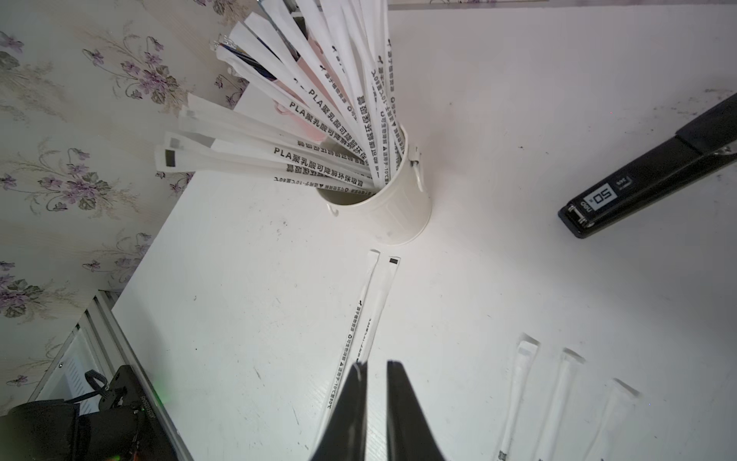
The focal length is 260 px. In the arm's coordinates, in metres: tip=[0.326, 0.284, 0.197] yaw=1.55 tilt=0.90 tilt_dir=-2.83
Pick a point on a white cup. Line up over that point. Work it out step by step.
White cup: pixel (392, 215)
Going straight down, the gripper lands at: (444, 352)
Gap right in the picture ≈ -0.027 m
Gap up in the picture ≈ 0.113 m
Picture right, in the arm's axes = (cos(yaw), sin(yaw)) = (cos(1.55), sin(1.55)) = (0.021, 1.000)
Picture up, in the arm's axes = (-sin(yaw), cos(yaw)) = (-1.000, 0.021)
Move = gap right × picture right + gap up × picture up = -0.027 × (0.021, 1.000) + 0.113 × (-1.000, 0.021) = (-0.114, -0.025) m
Goal = tip + move = (0.326, 0.284) + (-0.114, -0.025) = (0.212, 0.259) m
Distance to move = √((-0.114)² + (-0.025)²) = 0.117 m
Lined up before moving (within 0.02 m)? 0.117 ≥ 0.02, so no
